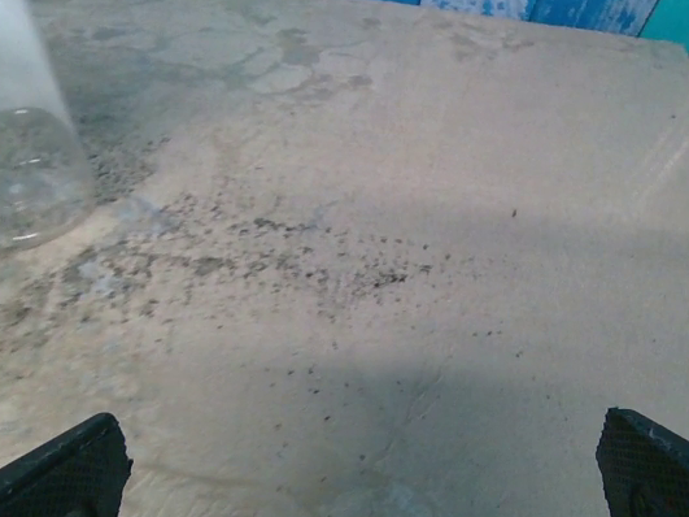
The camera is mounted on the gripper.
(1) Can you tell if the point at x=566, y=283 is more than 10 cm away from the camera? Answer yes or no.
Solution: yes
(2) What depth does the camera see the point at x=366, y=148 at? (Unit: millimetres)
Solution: 292 mm.
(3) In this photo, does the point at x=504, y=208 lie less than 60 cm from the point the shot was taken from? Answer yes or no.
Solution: yes
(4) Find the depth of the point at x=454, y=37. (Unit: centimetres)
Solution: Roughly 38.3 cm.
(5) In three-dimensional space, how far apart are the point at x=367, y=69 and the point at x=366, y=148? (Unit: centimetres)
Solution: Estimated: 8.3 cm.
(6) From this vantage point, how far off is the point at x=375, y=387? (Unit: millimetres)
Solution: Close to 200 mm.
